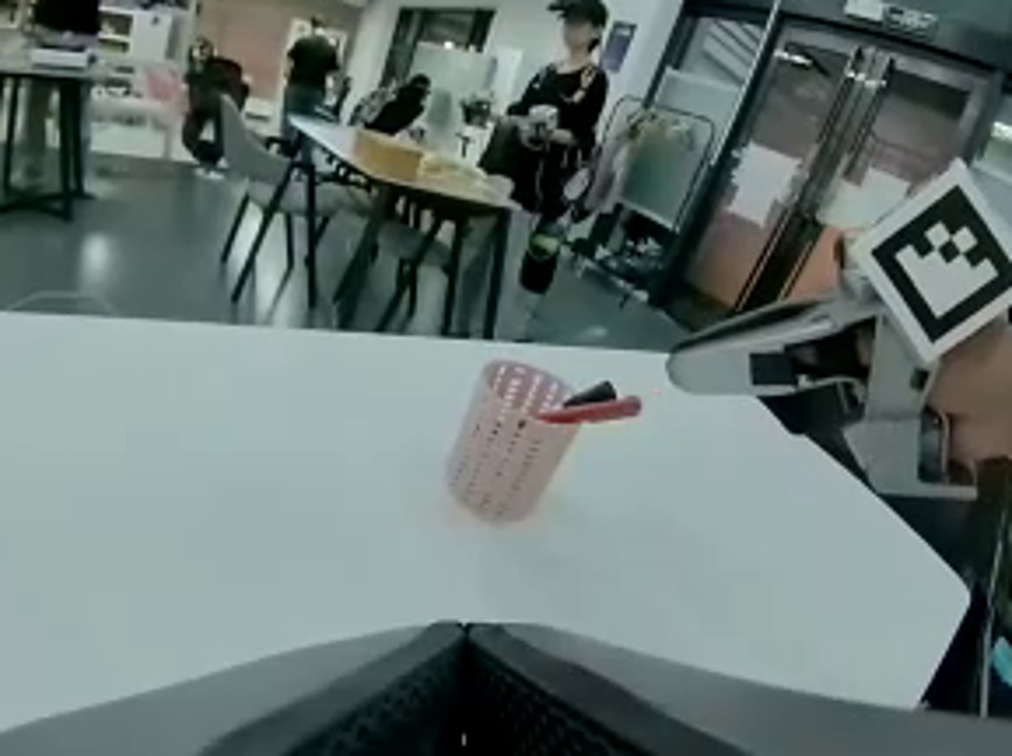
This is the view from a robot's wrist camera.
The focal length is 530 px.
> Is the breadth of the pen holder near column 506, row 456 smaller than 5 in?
Yes
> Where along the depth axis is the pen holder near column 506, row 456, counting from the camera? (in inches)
15.0 in
